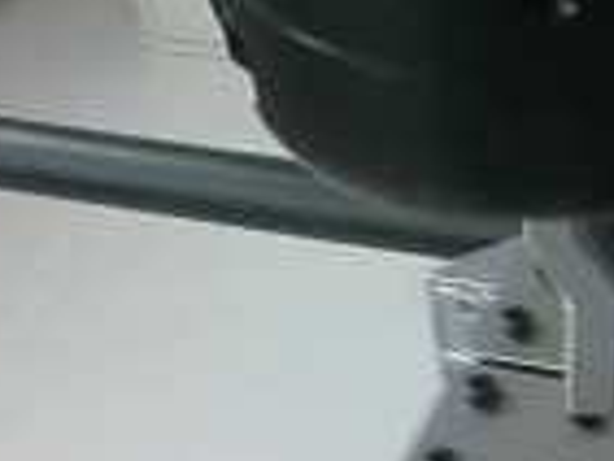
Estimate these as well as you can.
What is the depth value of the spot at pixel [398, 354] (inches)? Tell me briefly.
The estimated depth of the spot at pixel [398, 354] from the camera is 55.9 in.
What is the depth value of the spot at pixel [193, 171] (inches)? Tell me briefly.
The estimated depth of the spot at pixel [193, 171] from the camera is 21.0 in.
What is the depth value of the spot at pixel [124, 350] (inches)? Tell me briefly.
The estimated depth of the spot at pixel [124, 350] from the camera is 59.4 in.
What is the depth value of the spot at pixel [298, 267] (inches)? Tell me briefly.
The estimated depth of the spot at pixel [298, 267] from the camera is 61.5 in.
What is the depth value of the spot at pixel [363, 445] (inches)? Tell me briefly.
The estimated depth of the spot at pixel [363, 445] from the camera is 52.3 in.
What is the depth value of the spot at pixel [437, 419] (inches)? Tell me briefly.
The estimated depth of the spot at pixel [437, 419] from the camera is 14.1 in.
